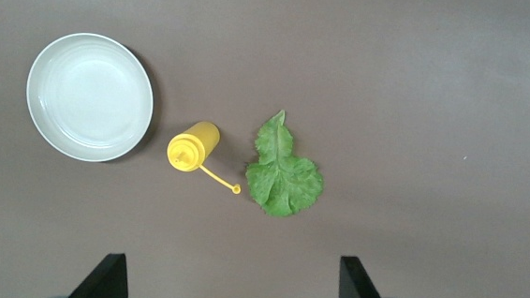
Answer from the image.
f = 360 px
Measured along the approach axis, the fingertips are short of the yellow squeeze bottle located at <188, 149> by 273 millimetres.
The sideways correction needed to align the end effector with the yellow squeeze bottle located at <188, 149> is 73 millimetres left.
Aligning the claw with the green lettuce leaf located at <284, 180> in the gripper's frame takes 52 millimetres right and 64 millimetres down.
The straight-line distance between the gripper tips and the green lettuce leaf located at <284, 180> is 417 millimetres.
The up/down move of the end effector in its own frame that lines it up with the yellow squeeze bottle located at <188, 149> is 8 millimetres up.
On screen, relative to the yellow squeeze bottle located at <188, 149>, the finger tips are lower.
